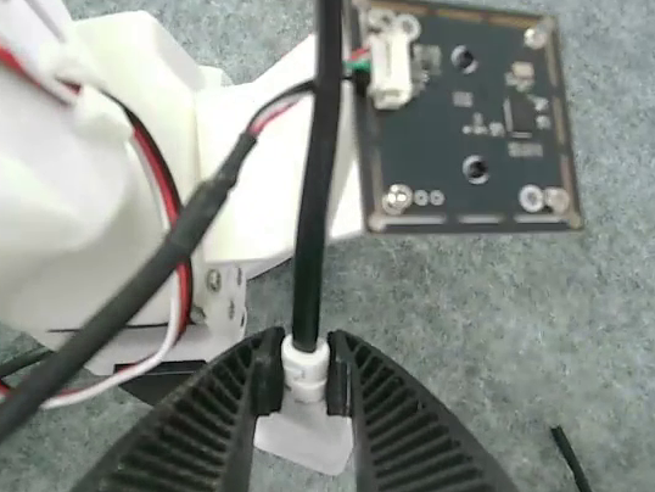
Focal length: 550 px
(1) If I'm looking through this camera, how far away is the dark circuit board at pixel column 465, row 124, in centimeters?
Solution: Estimated at 8.7 cm.
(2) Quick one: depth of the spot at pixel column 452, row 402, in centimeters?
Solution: I'd estimate 23.2 cm.
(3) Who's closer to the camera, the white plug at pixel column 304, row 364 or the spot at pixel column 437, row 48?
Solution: That would be the spot at pixel column 437, row 48.
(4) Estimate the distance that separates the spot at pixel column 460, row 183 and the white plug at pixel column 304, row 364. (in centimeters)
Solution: approx 5.7 cm
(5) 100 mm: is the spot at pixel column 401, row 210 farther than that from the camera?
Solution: No.
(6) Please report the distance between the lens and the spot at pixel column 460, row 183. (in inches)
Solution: 3.3 in.
